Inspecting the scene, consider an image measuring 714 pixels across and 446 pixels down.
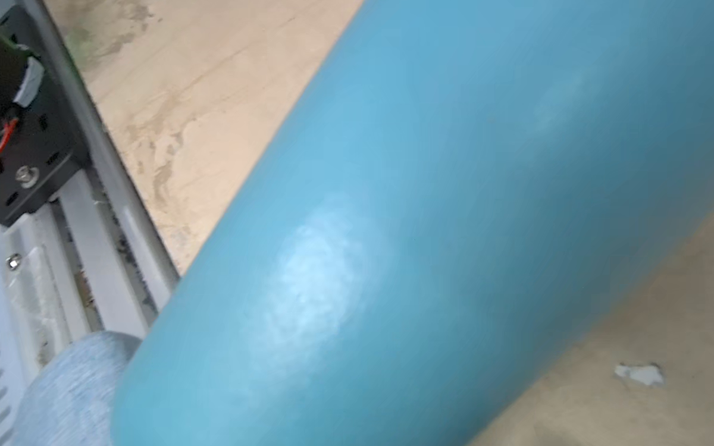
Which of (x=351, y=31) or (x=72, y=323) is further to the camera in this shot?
(x=72, y=323)

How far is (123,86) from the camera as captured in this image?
24.5 cm

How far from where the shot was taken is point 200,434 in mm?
69

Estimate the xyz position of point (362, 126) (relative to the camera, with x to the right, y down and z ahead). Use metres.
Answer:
(0.000, -0.016, 0.075)

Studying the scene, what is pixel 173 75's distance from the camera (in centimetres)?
23.3

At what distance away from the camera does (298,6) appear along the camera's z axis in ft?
0.72

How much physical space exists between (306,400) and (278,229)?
0.097 ft

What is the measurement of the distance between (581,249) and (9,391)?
0.25 m

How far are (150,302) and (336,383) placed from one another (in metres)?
0.15

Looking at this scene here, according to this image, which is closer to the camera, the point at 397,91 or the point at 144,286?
the point at 397,91

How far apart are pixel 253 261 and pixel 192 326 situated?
19mm

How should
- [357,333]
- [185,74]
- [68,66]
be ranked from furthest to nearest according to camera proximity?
[68,66] > [185,74] > [357,333]

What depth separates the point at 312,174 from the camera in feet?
0.25

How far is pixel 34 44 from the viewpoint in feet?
0.95

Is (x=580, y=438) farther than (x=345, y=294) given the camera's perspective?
Yes

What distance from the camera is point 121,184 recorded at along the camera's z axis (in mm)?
214

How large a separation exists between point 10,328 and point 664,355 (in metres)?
0.29

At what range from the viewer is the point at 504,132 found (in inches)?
2.71

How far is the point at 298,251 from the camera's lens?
0.07 metres

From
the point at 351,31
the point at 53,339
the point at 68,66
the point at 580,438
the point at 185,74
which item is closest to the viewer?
the point at 351,31

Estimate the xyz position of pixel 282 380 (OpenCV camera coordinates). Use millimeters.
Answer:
(-13, 26, 68)

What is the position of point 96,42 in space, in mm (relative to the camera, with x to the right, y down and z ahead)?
(-183, -117, 275)
